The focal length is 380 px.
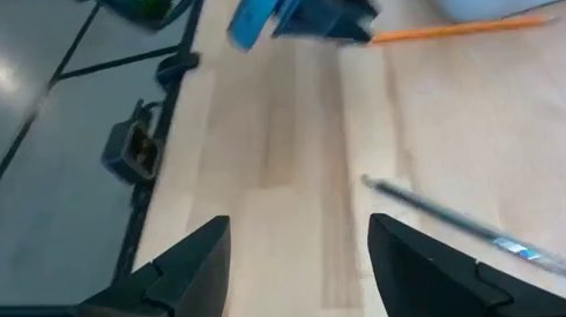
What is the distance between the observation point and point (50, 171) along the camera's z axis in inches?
68.42

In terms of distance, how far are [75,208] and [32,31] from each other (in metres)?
2.03

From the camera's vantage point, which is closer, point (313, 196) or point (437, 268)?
point (437, 268)

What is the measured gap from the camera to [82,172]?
166.4 centimetres

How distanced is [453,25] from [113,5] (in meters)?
0.30

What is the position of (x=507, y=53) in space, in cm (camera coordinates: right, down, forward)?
(19.1, -9.0, 33.0)

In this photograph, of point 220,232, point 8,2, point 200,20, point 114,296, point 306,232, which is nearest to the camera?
point 114,296

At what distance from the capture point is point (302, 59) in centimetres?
40.1

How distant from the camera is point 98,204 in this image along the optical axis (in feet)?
4.98

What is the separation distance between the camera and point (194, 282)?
67 mm

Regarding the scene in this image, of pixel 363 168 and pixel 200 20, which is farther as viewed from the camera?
pixel 200 20

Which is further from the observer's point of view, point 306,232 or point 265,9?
point 306,232

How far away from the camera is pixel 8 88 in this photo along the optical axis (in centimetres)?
236.8

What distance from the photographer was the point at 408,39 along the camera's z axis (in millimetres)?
374

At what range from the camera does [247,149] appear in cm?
34.7

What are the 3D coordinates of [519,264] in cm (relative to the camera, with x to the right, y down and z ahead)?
(14.3, 6.4, 23.2)

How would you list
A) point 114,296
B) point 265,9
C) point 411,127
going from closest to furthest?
point 114,296
point 265,9
point 411,127

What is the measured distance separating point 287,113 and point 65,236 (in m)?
1.47

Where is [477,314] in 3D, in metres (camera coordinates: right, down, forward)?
(0.031, 0.025, 0.061)

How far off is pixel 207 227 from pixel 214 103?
0.32 meters

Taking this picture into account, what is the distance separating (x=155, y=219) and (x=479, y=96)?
29.4 centimetres

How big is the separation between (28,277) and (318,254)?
5.166ft

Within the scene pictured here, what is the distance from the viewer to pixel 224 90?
408 mm
